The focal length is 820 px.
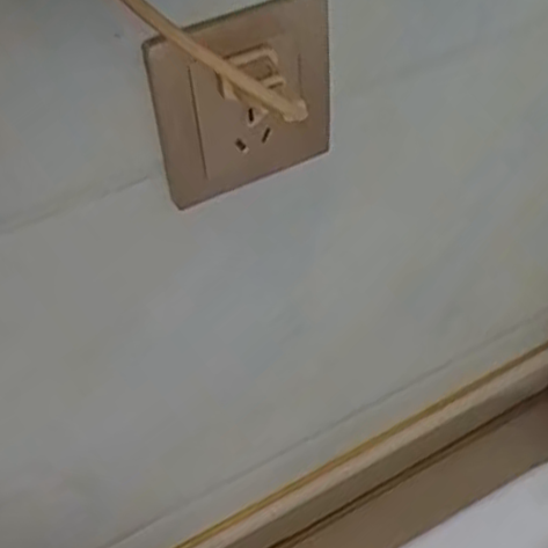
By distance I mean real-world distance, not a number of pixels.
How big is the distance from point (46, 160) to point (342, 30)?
0.146 metres

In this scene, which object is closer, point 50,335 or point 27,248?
point 27,248

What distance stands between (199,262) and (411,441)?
0.343 metres

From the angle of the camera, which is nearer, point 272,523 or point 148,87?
point 148,87

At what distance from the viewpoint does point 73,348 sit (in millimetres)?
439

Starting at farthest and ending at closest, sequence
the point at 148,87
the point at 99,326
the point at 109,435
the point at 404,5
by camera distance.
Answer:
the point at 109,435, the point at 99,326, the point at 404,5, the point at 148,87

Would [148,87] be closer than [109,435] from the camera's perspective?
Yes

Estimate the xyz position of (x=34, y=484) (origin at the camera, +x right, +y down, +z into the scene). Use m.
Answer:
(-0.140, 0.123, 0.484)

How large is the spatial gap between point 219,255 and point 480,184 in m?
0.185

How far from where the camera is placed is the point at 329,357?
1.868 feet

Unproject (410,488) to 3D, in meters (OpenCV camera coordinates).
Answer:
(0.122, 0.192, 0.723)

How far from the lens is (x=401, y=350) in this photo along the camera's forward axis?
618 mm

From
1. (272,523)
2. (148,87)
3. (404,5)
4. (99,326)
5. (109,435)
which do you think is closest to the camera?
(148,87)

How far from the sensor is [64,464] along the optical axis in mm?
488

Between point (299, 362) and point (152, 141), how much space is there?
0.225 metres

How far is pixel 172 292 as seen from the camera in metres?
0.443

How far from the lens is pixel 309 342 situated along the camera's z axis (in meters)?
0.544

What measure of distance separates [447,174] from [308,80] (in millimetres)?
139

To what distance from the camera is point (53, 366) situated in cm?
43.8

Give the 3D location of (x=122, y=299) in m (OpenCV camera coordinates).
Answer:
(-0.078, 0.013, 0.431)

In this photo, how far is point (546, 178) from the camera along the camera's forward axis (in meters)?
0.557

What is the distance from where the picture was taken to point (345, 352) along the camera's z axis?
576 mm

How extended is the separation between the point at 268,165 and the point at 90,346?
0.450ft
